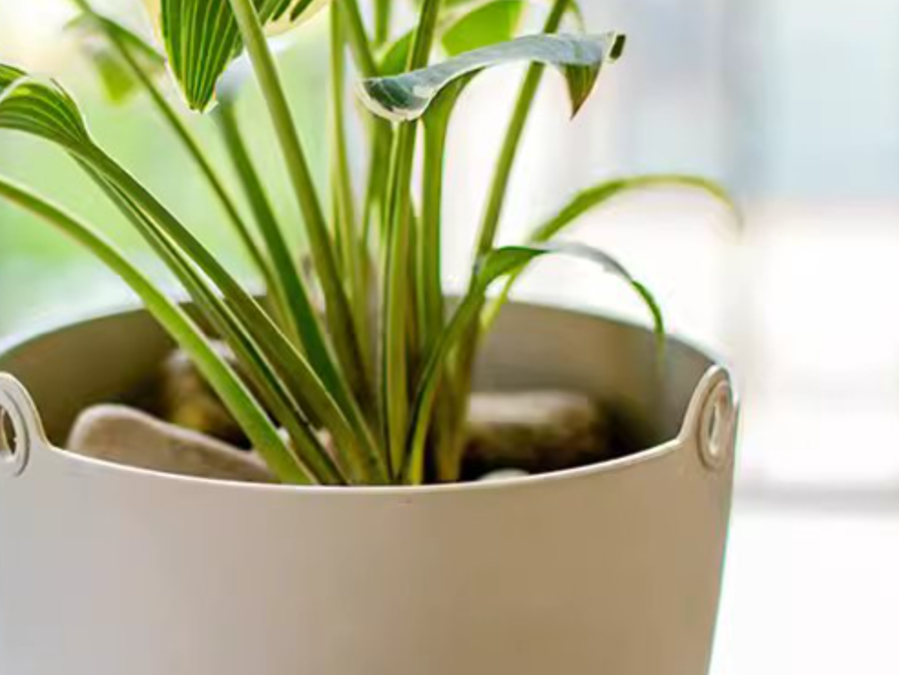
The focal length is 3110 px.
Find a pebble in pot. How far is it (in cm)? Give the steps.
Pixel: (159, 446)
Opposite edges: (72, 425), (272, 477)
Size in the image = √((272 - 72)² + (477 - 425)²) = 207 px
Real size ≈ 5.1 cm
Distance = focal length · real size / size in the image = 3110 · 5.1 / 207 = 76.6 cm
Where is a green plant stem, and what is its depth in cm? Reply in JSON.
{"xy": [506, 172], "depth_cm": 77.1}
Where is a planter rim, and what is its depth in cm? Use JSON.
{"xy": [33, 424], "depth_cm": 70.6}
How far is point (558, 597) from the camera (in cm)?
69.5
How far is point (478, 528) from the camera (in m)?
0.682
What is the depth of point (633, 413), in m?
0.817
